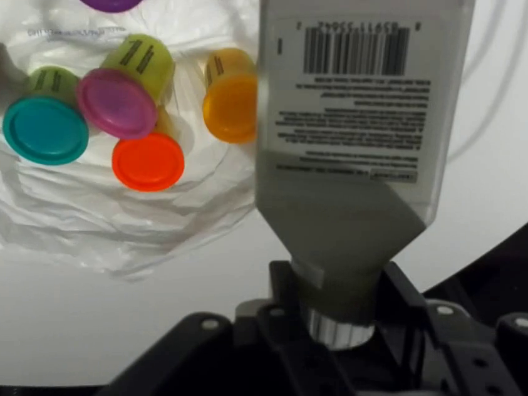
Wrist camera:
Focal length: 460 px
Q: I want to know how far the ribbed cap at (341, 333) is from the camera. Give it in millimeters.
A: 156 mm
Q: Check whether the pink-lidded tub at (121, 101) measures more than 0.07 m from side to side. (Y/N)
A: N
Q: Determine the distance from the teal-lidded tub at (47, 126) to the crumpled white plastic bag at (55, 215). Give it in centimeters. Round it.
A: 9 cm
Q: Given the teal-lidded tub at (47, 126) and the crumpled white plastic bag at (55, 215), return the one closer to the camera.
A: the teal-lidded tub
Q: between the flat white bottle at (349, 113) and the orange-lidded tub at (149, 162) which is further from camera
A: the orange-lidded tub
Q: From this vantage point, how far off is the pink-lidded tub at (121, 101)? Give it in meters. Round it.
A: 0.28 m
